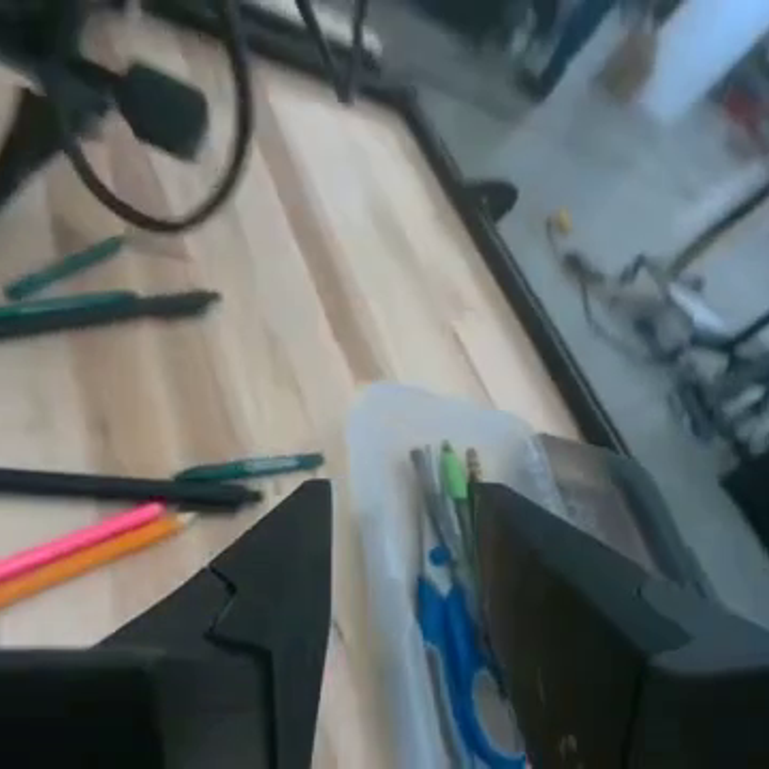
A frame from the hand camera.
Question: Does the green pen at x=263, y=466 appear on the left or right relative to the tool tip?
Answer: Left

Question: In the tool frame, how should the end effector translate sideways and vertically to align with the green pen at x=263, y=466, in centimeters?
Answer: 5.0 cm left and 10.8 cm down

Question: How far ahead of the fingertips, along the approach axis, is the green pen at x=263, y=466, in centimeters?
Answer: Approximately 22.5 cm

